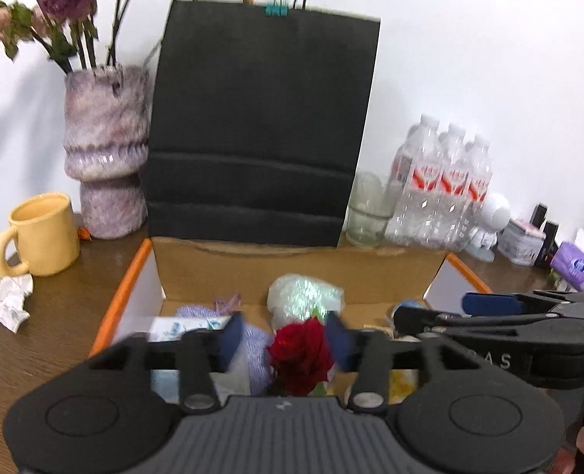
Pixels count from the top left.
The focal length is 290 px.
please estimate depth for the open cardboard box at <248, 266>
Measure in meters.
0.27 meters
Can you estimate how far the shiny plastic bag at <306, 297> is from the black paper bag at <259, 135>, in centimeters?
20 centimeters
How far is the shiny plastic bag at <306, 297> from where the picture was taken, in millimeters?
229 millimeters
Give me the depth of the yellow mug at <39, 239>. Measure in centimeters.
24 centimeters
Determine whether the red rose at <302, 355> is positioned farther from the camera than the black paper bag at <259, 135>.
no
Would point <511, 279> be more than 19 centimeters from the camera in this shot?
yes
